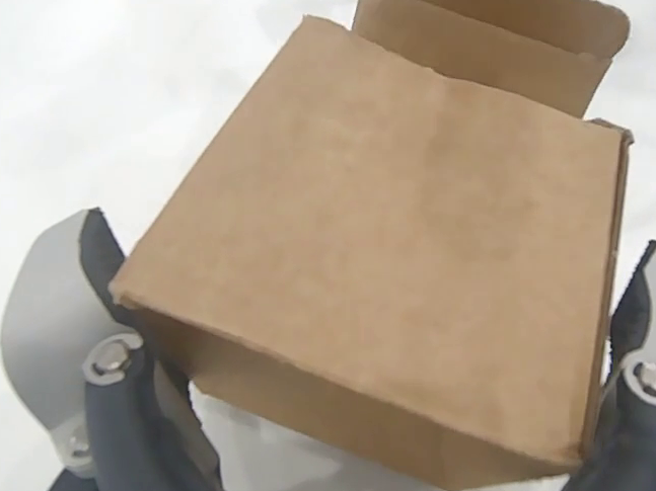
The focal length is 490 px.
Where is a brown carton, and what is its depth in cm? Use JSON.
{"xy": [379, 264], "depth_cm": 8.9}
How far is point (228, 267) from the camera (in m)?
0.08
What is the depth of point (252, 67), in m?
0.23
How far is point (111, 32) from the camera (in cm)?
23.5
